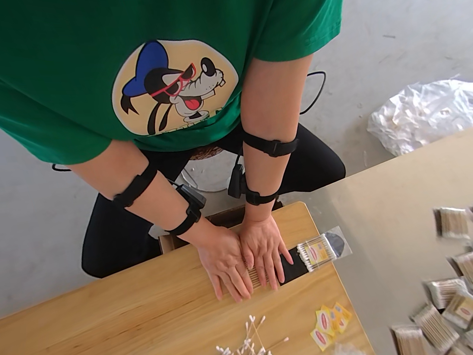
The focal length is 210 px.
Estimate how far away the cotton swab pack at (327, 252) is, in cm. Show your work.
Edges: (301, 260), (345, 239)
Real span ≈ 11.4 cm
Apparent span = √((345 − 301)² + (260 − 239)²) = 49 px
Depth = focal length × real span ÷ apparent span = 210 × 11.4 ÷ 49 = 48.9 cm
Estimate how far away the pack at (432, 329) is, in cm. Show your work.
Edges: (418, 309), (451, 346)
Real span ≈ 11.2 cm
Apparent span = √((451 − 418)² + (346 − 309)²) = 50 px
Depth = focal length × real span ÷ apparent span = 210 × 11.2 ÷ 50 = 47.0 cm
